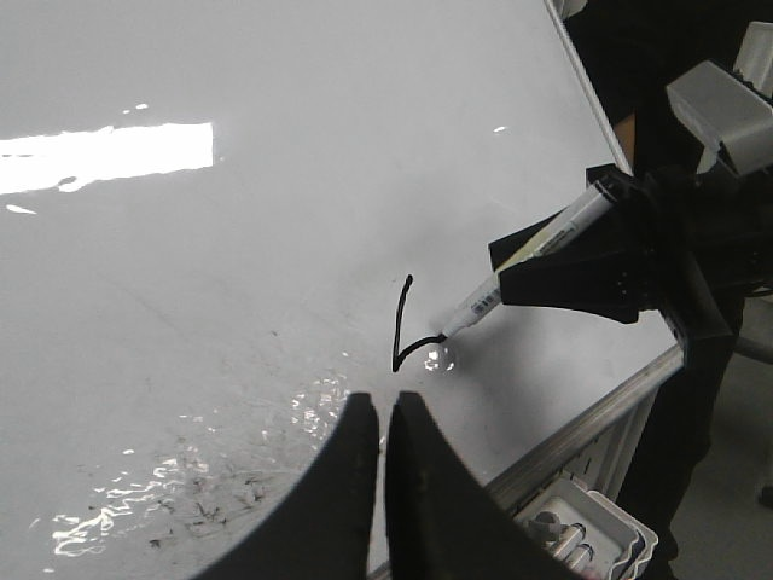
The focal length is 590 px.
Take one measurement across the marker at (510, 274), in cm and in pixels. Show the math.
Actual size: about 12.5 cm
Edges: (440, 337), (605, 192)
Size in the image = sqrt((605 - 440)^2 + (337 - 192)^2) = 220 px
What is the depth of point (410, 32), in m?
0.425
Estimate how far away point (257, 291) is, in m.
0.273
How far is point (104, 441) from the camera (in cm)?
21.7
